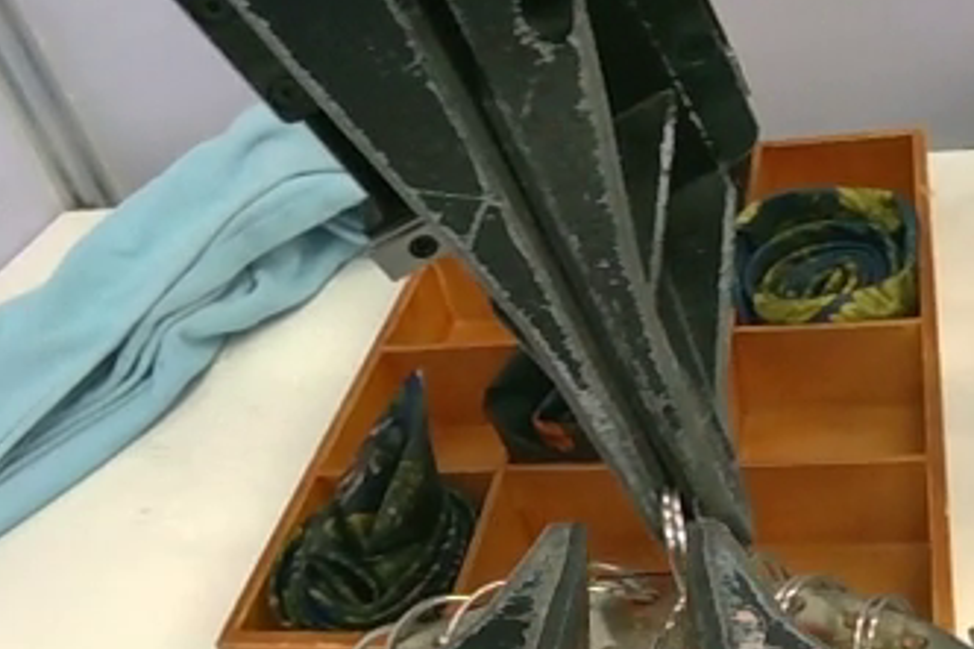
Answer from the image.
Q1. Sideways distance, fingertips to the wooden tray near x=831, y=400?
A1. 8.3 centimetres right

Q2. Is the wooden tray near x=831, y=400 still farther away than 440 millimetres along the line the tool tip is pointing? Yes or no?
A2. no

